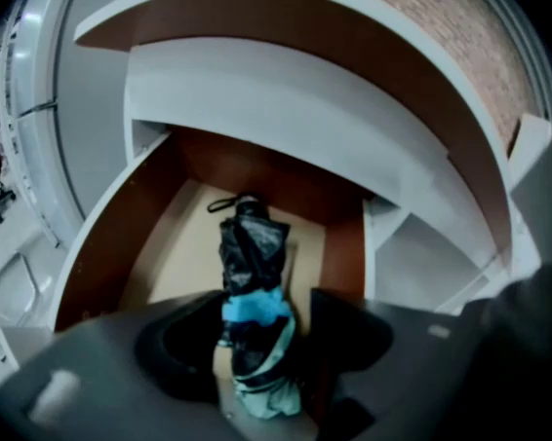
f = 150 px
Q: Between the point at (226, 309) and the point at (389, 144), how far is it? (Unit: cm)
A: 19.2 cm or so.
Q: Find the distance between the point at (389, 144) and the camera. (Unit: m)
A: Close to 0.091 m.
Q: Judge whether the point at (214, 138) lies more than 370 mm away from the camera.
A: Nope.
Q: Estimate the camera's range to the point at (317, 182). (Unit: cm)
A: The camera is 18.4 cm from the point at (317, 182).
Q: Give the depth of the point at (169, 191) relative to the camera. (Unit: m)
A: Estimated at 0.188 m.
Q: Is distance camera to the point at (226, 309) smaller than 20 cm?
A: Yep.
